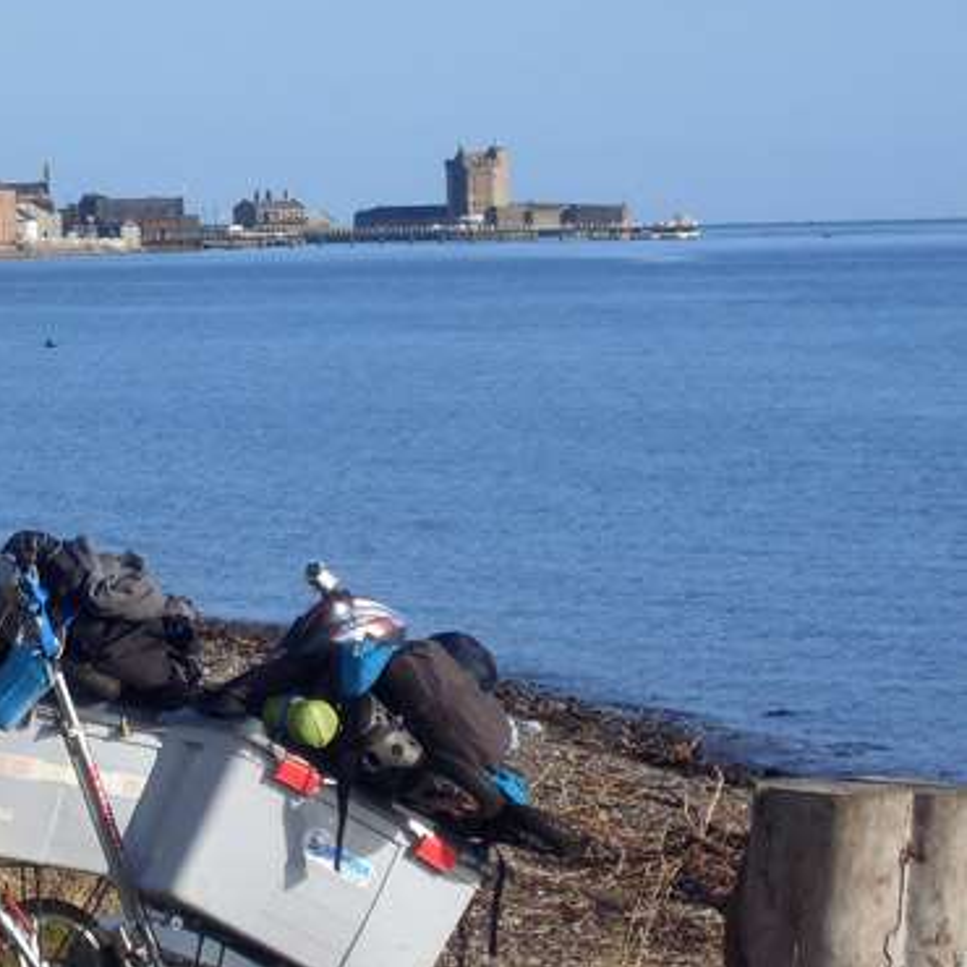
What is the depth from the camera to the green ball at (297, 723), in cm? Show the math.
Edges: (264, 722), (340, 722)
Physical size parallel to the image plane ≈ 17.2 cm
Size in pixels = 340 − 264 = 76 px
Focal length ≈ 4770 px
Distance = focal length × physical size ÷ size in pixels = 4770 × 17.2 ÷ 76 = 1079.5 cm
